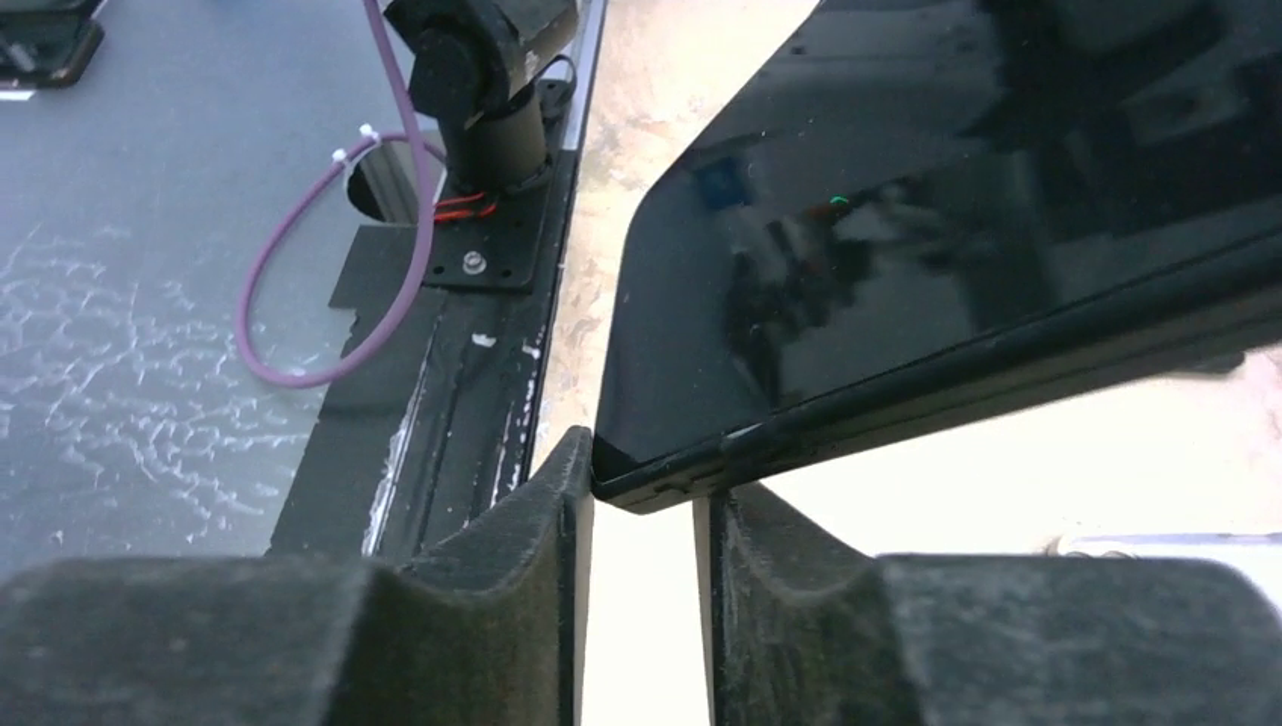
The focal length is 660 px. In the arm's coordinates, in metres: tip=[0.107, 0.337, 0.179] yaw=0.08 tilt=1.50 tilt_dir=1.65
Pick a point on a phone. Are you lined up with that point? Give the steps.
Phone: pixel (954, 235)
Going straight down, the gripper lands at: (646, 440)
Error right in the image ≈ 0.039 m
Error up in the image ≈ -0.015 m (measured in the arm's xy plane; from this camera angle, the point appears above the landing spot)
Image right, in the arm's axes = (cos(yaw), sin(yaw)) = (cos(0.08), sin(0.08)) = (0.997, 0.080)
Image up, in the arm's axes = (-sin(yaw), cos(yaw)) = (-0.080, 0.997)
Move = error right × image right + error up × image up = 0.039 × (0.997, 0.080) + (-0.015) × (-0.080, 0.997) = (0.040, -0.012) m
Target = tip + move = (0.107, 0.337) + (0.040, -0.012) = (0.147, 0.325) m
Length of the move = √(0.040² + (-0.012)²) = 0.042 m
Lined up (within 0.02 m)? 0.042 ≥ 0.02, so no
